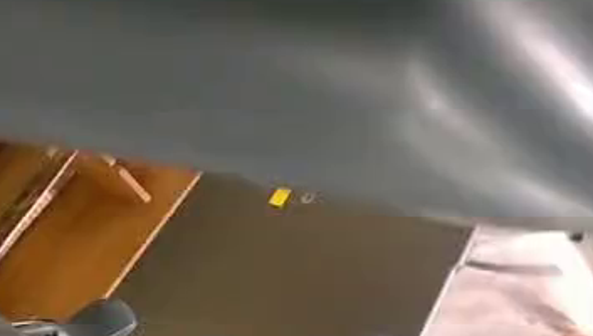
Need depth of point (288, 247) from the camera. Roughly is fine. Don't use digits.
Four hundred seventy-six millimetres

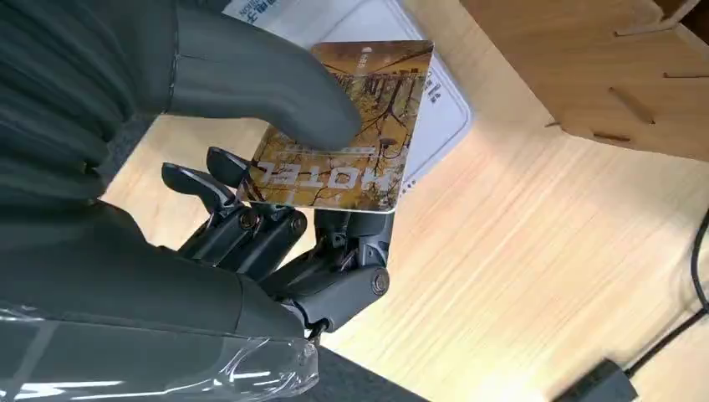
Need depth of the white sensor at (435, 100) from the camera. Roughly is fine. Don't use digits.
Two hundred twelve millimetres

